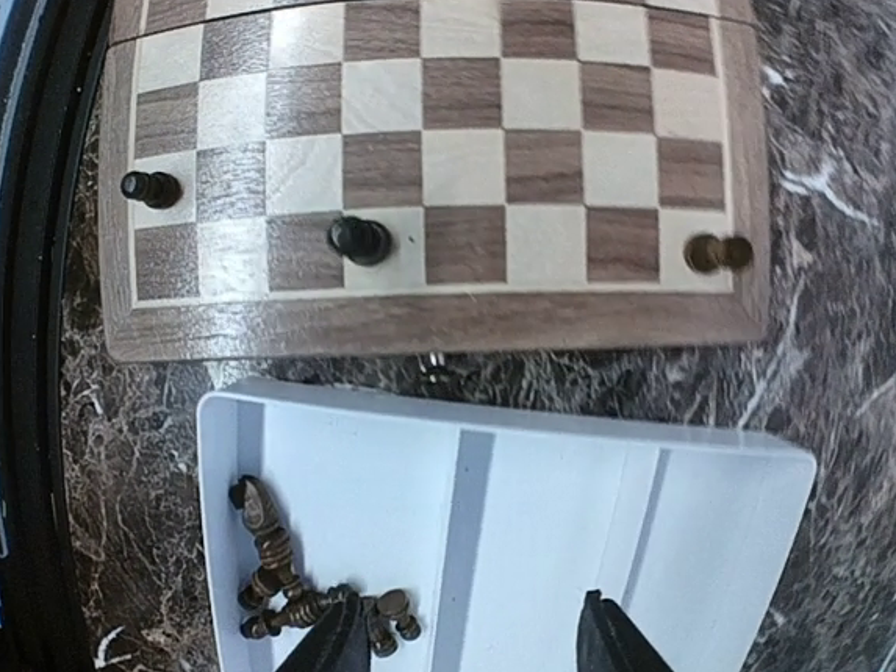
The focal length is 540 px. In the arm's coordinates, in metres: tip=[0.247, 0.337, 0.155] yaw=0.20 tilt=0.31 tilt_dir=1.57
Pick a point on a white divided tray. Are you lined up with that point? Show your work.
White divided tray: pixel (494, 513)
Spot straight below the gripper: (455, 429)
Offset right in the image ≈ 0.017 m
Offset up in the image ≈ -0.041 m
Image right, in the arm's axes = (cos(yaw), sin(yaw)) = (cos(0.20), sin(0.20)) = (0.980, 0.199)
Image up, in the arm's axes = (-sin(yaw), cos(yaw)) = (-0.199, 0.980)
Move = offset right * image right + offset up * image up = 0.017 * (0.980, 0.199) + (-0.041) * (-0.199, 0.980) = (0.025, -0.037) m
Target = tip + move = (0.247, 0.337) + (0.025, -0.037) = (0.272, 0.300) m
Distance to move = sqrt(0.025^2 + (-0.037)^2) = 0.045 m
Lined up (within 0.02 m)? 0.045 >= 0.02, so no
